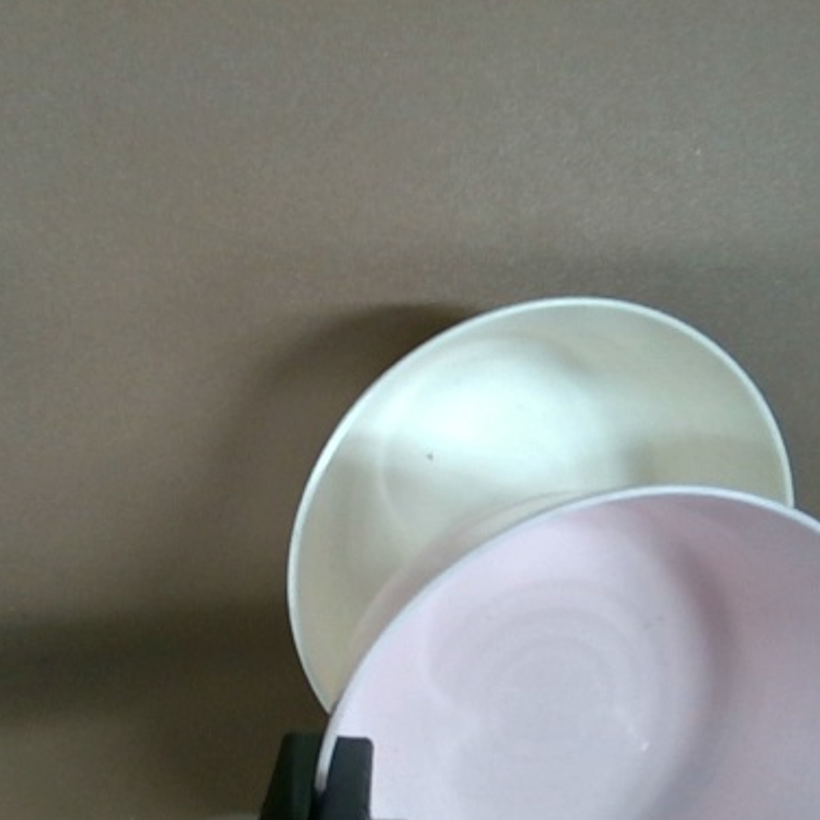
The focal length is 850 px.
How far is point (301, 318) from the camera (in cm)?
20.2
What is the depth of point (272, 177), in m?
0.192
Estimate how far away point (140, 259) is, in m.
0.191
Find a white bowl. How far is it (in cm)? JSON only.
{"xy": [553, 399], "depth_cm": 19.7}
